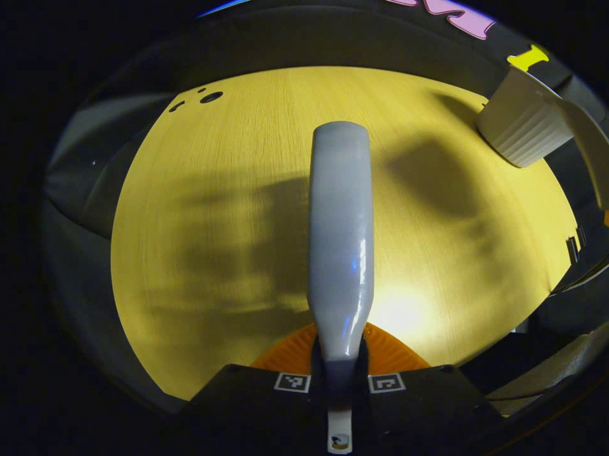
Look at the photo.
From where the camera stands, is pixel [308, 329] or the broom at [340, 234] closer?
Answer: broom at [340, 234]
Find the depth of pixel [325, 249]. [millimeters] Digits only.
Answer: 91
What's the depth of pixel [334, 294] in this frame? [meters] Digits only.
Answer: 0.086
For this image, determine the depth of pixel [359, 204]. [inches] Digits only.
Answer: 3.7
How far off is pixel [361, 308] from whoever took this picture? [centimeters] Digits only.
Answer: 8.4
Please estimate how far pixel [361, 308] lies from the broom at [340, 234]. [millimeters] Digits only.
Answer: 40
